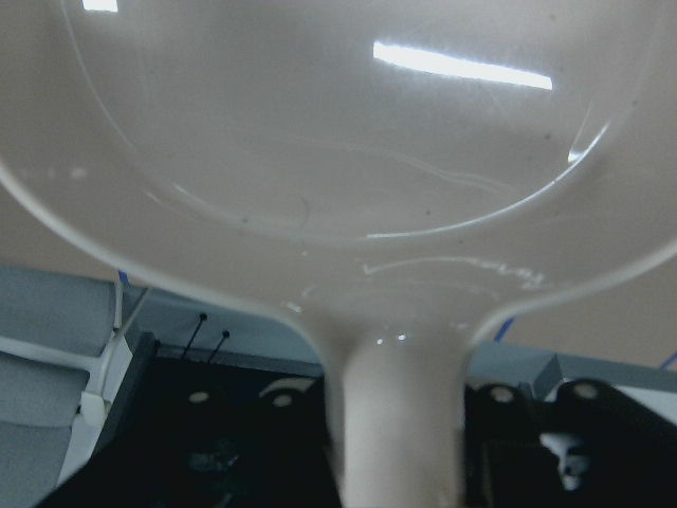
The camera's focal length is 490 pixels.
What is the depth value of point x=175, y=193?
17.5 cm.
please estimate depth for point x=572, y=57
17.1 cm.
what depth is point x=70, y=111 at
16.3 cm.
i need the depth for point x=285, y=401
10.4 cm.
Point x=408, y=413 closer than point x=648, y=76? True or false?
True.
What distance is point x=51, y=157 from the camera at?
15.2 cm.
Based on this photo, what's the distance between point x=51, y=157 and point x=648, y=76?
20.0 cm.
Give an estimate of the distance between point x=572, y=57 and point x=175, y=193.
14.8 cm.
